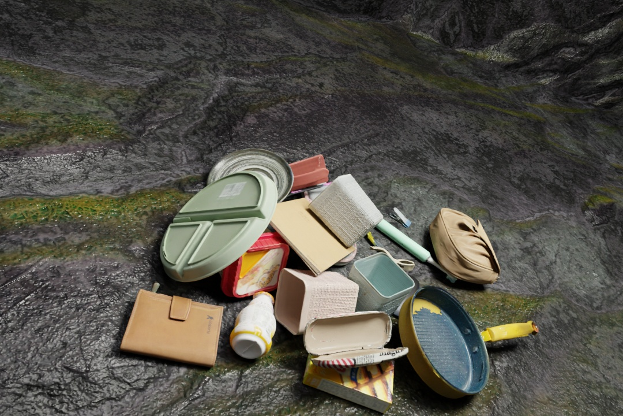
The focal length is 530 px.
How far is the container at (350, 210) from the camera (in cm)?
104.0
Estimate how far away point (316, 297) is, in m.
0.836
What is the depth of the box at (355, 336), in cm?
81.9
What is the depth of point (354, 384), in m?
0.821
